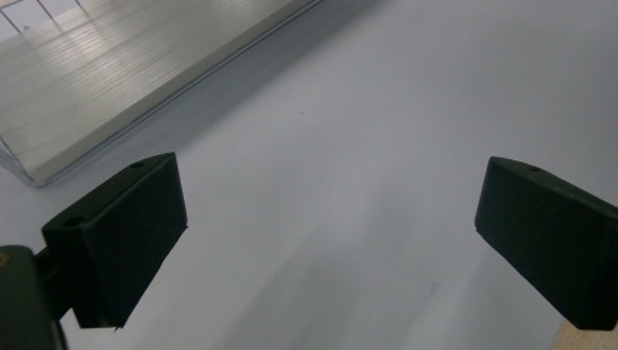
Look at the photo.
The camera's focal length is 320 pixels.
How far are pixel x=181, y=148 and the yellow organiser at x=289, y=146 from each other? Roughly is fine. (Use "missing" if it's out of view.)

missing

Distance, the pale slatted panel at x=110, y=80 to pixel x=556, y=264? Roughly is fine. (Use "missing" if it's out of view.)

247 mm

